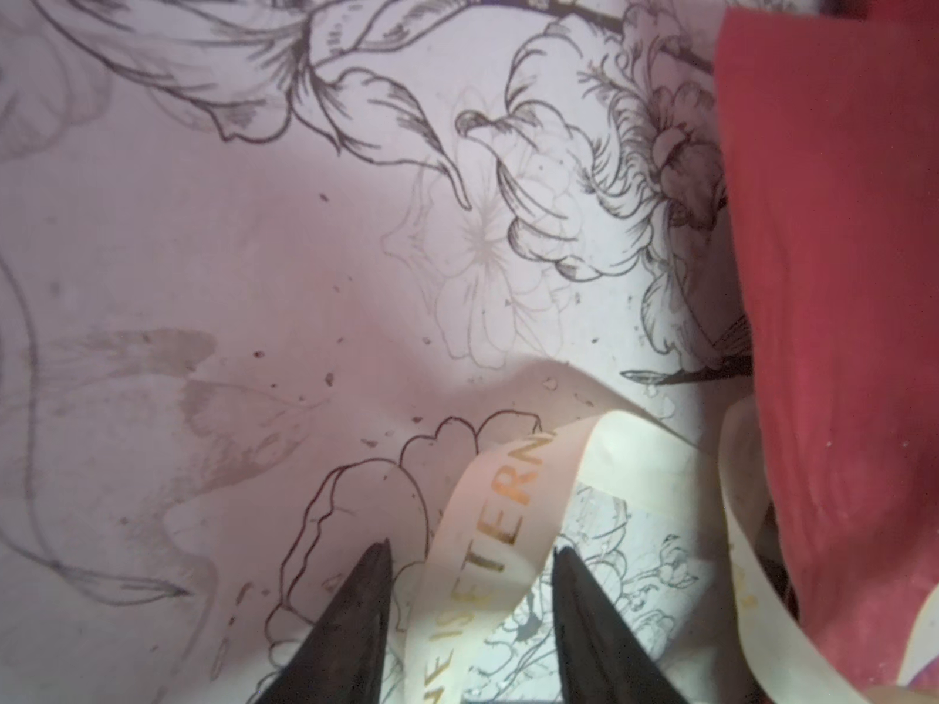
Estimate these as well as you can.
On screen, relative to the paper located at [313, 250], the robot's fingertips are lower.
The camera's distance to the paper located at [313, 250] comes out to 8.6 cm.
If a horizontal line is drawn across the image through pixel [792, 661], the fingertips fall above it.
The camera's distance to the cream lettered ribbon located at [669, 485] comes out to 13.5 cm.
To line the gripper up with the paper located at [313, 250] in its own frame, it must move 6.6 cm up.
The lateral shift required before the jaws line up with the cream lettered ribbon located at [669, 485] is 7.0 cm right.
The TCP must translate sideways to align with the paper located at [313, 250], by 3.3 cm left.
